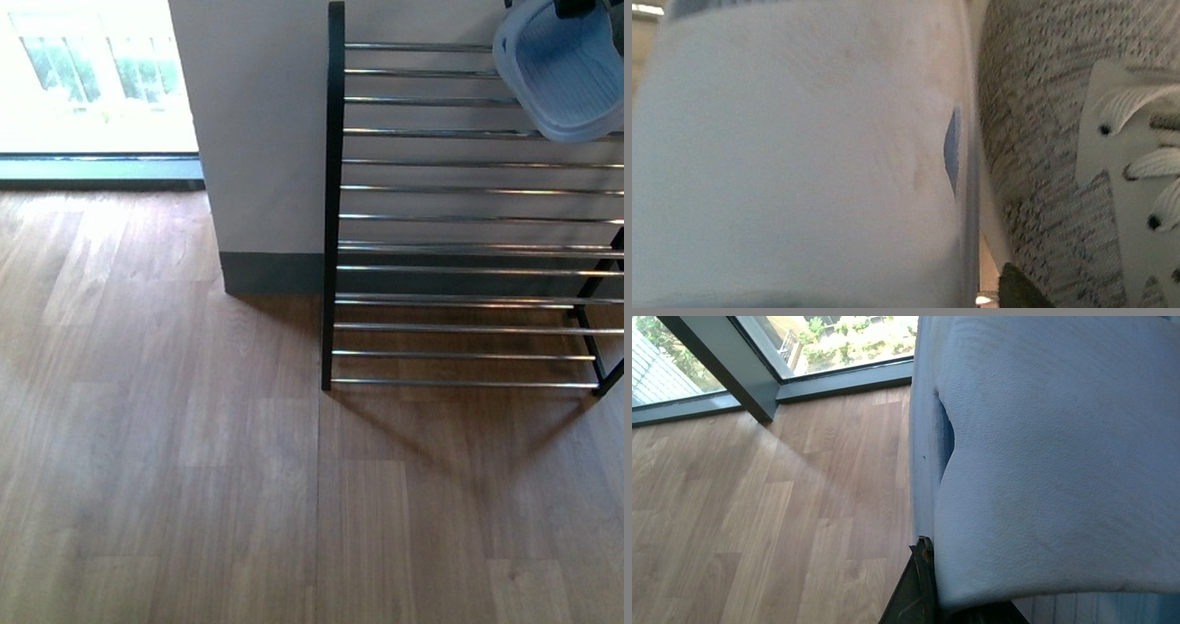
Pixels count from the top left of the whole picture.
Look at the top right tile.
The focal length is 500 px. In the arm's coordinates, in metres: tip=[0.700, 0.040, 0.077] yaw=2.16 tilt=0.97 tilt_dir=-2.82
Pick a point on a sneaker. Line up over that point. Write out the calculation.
Sneaker: pixel (1092, 123)
Going straight down, the gripper lands at: (944, 278)
Error right in the image ≈ 0.046 m
Error up in the image ≈ 0.045 m
Image right, in the arm's axes = (cos(yaw), sin(yaw)) = (cos(2.16), sin(2.16)) = (-0.556, 0.831)
Image up, in the arm's axes = (-sin(yaw), cos(yaw)) = (-0.831, -0.556)
Move = error right × image right + error up × image up = 0.046 × (-0.556, 0.831) + 0.045 × (-0.831, -0.556) = (-0.063, 0.013) m
Target = tip + move = (0.700, 0.040) + (-0.063, 0.013) = (0.637, 0.053) m
Length of the move = √((-0.063)² + 0.013²) = 0.064 m
Lined up before moving (within 0.02 m)? 0.064 ≥ 0.02, so no
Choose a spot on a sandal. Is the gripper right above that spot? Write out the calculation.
Sandal: pixel (806, 137)
Going straight down, the gripper lands at: (944, 278)
Error right in the image ≈ -0.032 m
Error up in the image ≈ 0.022 m
Image right, in the arm's axes = (cos(yaw), sin(yaw)) = (cos(2.16), sin(2.16)) = (-0.556, 0.831)
Image up, in the arm's axes = (-sin(yaw), cos(yaw)) = (-0.831, -0.556)
Move = error right × image right + error up × image up = -0.032 × (-0.556, 0.831) + 0.022 × (-0.831, -0.556) = (0.000, -0.039) m
Target = tip + move = (0.700, 0.040) + (0.000, -0.039) = (0.700, 0.001) m
Length of the move = √(0.000² + (-0.039)²) = 0.039 m
Lined up (within 0.02 m)? 0.039 ≥ 0.02, so no
